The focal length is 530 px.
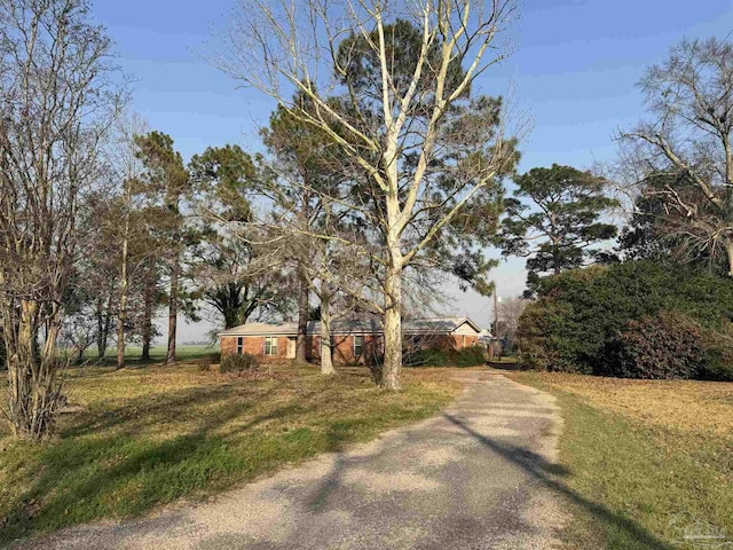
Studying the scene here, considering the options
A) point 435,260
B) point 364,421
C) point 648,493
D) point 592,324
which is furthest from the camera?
point 592,324

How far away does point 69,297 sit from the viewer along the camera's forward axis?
8766 mm

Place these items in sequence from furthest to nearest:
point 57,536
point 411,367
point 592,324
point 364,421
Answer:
point 411,367 → point 592,324 → point 364,421 → point 57,536

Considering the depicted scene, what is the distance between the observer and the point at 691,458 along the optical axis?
281 inches

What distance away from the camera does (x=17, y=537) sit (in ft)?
13.6

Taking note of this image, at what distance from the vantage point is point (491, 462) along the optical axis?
6547 mm

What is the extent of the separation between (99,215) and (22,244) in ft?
4.19

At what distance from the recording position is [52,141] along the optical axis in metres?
7.43

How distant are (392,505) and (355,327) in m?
30.0

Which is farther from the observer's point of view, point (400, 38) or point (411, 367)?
point (411, 367)

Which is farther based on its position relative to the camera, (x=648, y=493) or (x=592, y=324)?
(x=592, y=324)

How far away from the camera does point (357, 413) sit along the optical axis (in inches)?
413

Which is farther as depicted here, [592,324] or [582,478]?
[592,324]

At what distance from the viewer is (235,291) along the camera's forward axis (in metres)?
39.0

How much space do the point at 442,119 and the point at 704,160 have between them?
55.9ft

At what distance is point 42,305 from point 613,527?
7487 millimetres

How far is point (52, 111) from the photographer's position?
7512 millimetres

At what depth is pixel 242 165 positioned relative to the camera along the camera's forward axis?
2125 cm

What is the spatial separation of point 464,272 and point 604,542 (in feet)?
64.9

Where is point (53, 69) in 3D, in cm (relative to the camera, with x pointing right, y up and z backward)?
(-451, 296, -762)

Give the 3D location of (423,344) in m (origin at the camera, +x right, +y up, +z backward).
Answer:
(3.02, -3.70, -28.25)

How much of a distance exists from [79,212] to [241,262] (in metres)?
21.4

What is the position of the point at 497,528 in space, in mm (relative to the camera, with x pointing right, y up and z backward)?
(1062, -2055, -4289)
